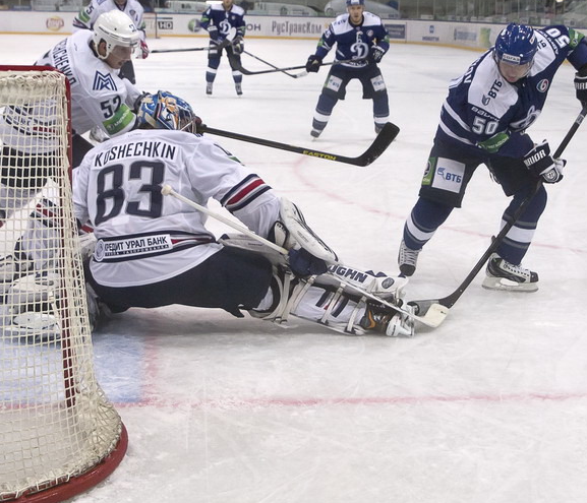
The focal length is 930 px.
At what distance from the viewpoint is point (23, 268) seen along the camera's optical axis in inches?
105

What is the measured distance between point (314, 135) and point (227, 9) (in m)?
3.80

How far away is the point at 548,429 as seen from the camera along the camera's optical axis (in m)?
2.44

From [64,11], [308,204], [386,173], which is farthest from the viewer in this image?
[64,11]

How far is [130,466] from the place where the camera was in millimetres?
2181

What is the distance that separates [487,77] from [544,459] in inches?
63.2

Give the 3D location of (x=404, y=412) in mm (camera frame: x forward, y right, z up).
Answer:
(2527, 299, -434)

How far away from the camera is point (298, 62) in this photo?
47.2 ft

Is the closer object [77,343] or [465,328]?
[77,343]

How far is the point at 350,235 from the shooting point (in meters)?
4.55

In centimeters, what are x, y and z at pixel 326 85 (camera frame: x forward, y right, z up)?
(783, 28, 141)

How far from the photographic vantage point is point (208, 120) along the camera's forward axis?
8.31m

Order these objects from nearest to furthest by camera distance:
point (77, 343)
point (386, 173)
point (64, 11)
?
point (77, 343) < point (386, 173) < point (64, 11)

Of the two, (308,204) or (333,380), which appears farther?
(308,204)

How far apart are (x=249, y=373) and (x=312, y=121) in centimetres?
552

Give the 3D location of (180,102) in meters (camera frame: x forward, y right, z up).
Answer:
(3.19, -0.39, 0.52)

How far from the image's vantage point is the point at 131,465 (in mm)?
2187

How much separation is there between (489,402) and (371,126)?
6.23m

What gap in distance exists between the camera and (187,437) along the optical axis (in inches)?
92.1

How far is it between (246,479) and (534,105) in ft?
6.69

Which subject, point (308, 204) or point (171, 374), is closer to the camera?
point (171, 374)

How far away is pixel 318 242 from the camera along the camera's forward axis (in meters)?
2.86

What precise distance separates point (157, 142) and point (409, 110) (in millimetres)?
7020
